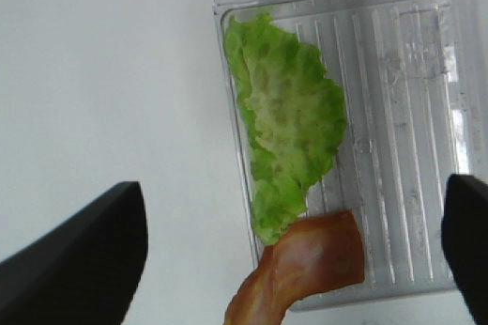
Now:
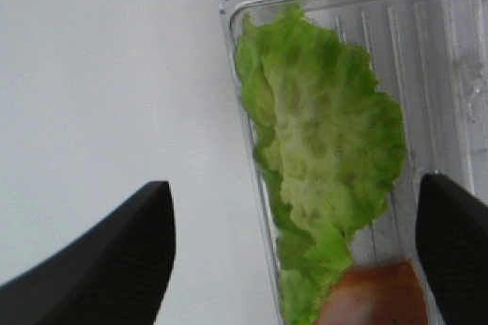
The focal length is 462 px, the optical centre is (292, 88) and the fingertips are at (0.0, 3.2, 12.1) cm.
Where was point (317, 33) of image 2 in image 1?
[282, 35]
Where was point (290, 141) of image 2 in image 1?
[261, 112]
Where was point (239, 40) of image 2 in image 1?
[227, 31]
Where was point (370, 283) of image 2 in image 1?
[320, 228]
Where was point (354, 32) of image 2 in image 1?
[309, 35]
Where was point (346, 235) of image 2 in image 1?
[302, 188]
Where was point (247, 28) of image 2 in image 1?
[232, 23]
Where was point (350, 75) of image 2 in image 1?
[306, 66]
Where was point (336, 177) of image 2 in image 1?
[295, 143]
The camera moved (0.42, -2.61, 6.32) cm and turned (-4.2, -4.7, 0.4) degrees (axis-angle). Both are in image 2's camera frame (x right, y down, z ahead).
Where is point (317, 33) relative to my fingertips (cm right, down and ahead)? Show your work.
Match in image 1: (282, 35)
Lens distortion: small
Without the rotation = (282, 35) rotated by (4.2, 4.7, -0.4) degrees = (320, 0)
Shift in y = 0 − 33 = -33 px
Pixels from centre = 0 − 88 = -88 px
Depth = (focal length × move down − pixels from centre × move ahead) / shift = (462 × (-2.61) − (-88) × 6.32) / (-33) = (-1205.82 − (-556.16)) / (-33) = -649.66 / (-33) = 19.7 cm
Right of the camera = (x − centre x) × depth / focal length = (317 − 292) × 19.7 / 462 = 1.1 cm
Down from the camera = (y − centre y) × depth / focal length = (33 − 88) × 19.7 / 462 = -2.3 cm
Offset = (right, down, depth) − fingertips = (1.1, -2.3, 19.7) − (0.0, 3.2, 12.1) = (1.1, -5.5, 7.6) cm
Is that point where the fingertips would close? no
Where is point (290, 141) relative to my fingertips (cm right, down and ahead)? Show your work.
Match in image 1: (261, 112)
Lens distortion: small
Without the rotation = (261, 112) rotated by (4.2, 4.7, -0.4) degrees = (299, 78)
Shift in y = 78 − 141 = -63 px
Pixels from centre = 78 − 88 = -10 px
Depth = (focal length × move down − pixels from centre × move ahead) / shift = (462 × (-2.61) − (-10) × 6.32) / (-63) = (-1205.82 − (-63.2)) / (-63) = -1142.62 / (-63) = 18.1 cm
Right of the camera = (x − centre x) × depth / focal length = (290 − 292) × 18.1 / 462 = -0.1 cm
Down from the camera = (y − centre y) × depth / focal length = (141 − 88) × 18.1 / 462 = 2.1 cm
Offset = (right, down, depth) − fingertips = (-0.1, 2.1, 18.1) − (0.0, 3.2, 12.1) = (-0.1, -1.1, 6.0) cm
Is that point where the fingertips would close? no
